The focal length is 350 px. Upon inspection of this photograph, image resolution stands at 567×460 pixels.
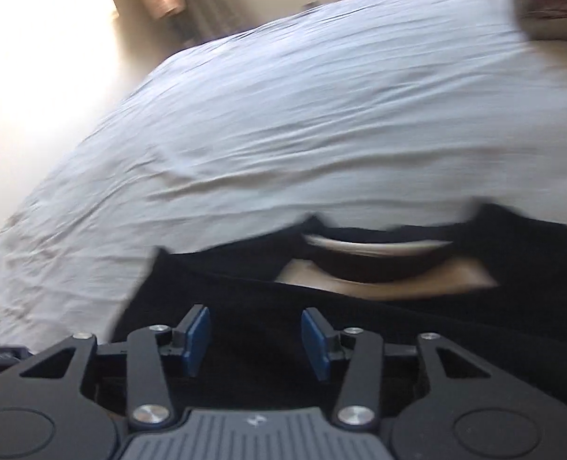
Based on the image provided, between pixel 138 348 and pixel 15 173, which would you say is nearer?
pixel 138 348

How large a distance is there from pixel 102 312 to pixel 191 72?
0.880 metres

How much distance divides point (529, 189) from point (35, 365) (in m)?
0.319

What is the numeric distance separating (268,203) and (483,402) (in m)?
0.305

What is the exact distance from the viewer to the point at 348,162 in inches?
13.71

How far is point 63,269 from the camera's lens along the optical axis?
0.419m

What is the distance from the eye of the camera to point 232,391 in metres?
0.191

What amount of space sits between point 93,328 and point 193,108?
0.525 meters

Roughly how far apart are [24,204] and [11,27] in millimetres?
1415

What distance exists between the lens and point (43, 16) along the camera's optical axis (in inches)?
56.02

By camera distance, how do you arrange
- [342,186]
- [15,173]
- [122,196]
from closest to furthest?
[342,186] < [122,196] < [15,173]

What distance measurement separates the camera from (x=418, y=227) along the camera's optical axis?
25.1 cm

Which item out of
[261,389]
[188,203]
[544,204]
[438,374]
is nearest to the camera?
[438,374]

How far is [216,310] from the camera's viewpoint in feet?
0.812

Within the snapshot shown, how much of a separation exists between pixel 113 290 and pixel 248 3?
2.429 m

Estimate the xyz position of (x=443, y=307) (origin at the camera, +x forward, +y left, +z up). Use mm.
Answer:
(193, -97, -46)

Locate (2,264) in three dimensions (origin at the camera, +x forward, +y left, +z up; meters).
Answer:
(0.547, 0.575, -0.072)

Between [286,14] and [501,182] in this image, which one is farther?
[286,14]

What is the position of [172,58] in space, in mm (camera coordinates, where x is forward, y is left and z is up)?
(1407, 495, 790)

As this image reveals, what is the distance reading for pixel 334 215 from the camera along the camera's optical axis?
11.83 inches

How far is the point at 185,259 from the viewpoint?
32.1 cm

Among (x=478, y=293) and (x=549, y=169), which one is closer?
(x=478, y=293)

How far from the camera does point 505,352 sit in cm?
15.3
